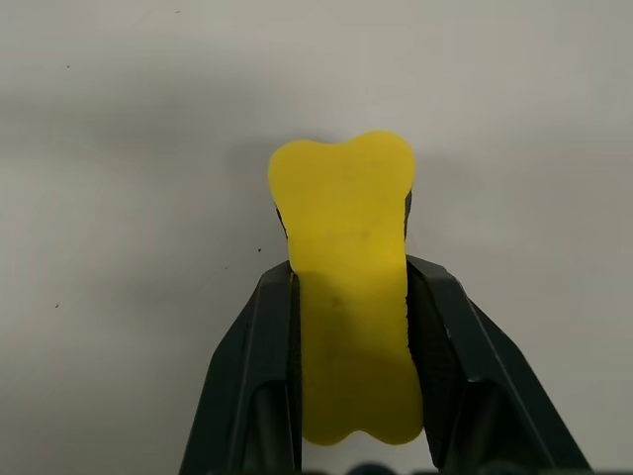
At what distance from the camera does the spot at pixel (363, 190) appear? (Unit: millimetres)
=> Maybe 88 mm.
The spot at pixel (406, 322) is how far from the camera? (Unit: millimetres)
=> Somewhere near 80 mm.
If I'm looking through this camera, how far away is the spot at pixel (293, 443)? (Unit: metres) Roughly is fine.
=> I'd say 0.07 m.
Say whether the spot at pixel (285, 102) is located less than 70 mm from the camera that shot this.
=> No
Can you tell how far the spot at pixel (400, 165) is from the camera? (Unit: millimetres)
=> About 91 mm.
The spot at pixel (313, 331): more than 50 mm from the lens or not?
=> Yes
